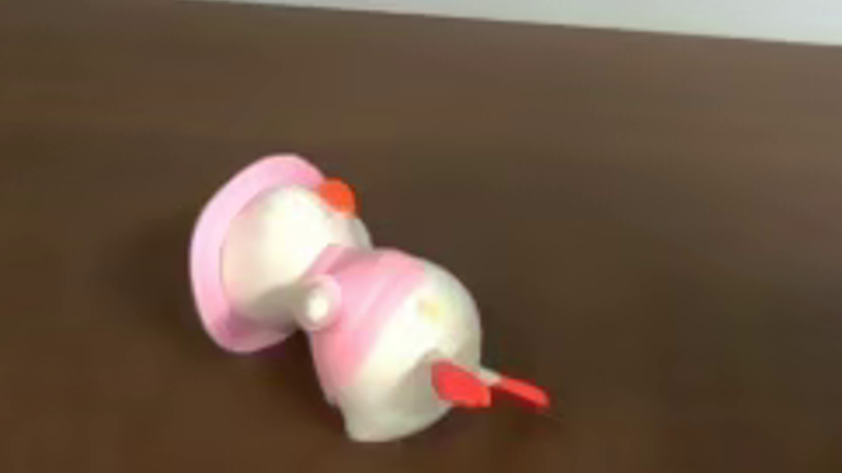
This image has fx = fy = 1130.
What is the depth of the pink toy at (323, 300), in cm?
36.1
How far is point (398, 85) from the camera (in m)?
0.55
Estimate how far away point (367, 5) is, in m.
0.62
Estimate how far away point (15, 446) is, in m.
0.33
